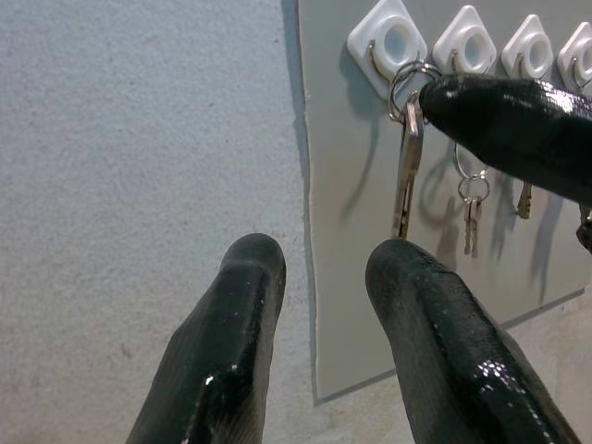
distance from camera to the spot at x=208, y=73?
[A] 0.098 m
[B] 0.166 m
[C] 0.281 m
[D] 0.058 m
[B] 0.166 m
Give the 3D distance separating the spot at x=208, y=73 and the spot at x=151, y=57.
[A] 0.012 m
[B] 0.006 m
[C] 0.024 m
[C] 0.024 m
Which one is less deep in the scene, the spot at x=38, y=324 or the spot at x=365, y=72?
[A] the spot at x=38, y=324
[B] the spot at x=365, y=72
[A] the spot at x=38, y=324
0.1 m — is the spot at x=184, y=40 closer than that to the camera?
[A] No
[B] Yes
[A] No
How far from the camera would you say the spot at x=100, y=312 is?
[A] 0.114 m
[B] 0.080 m
[C] 0.229 m
[D] 0.162 m
[D] 0.162 m
